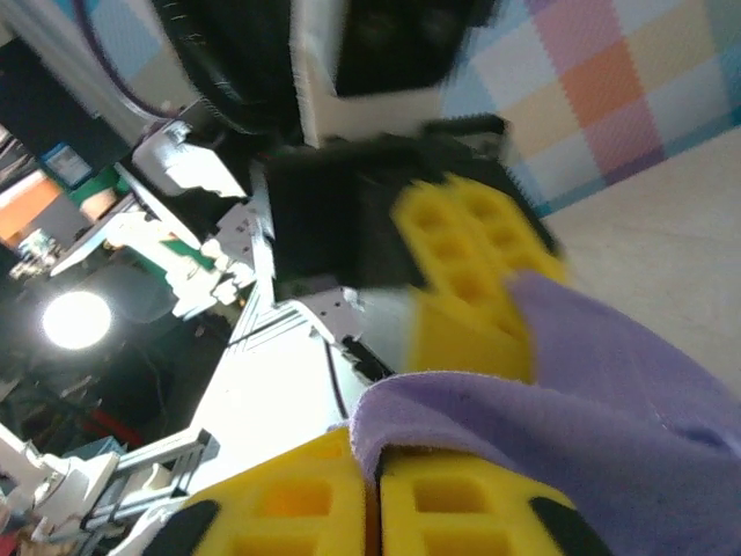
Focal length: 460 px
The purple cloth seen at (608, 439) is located 45 millimeters from the end effector's fingertips.
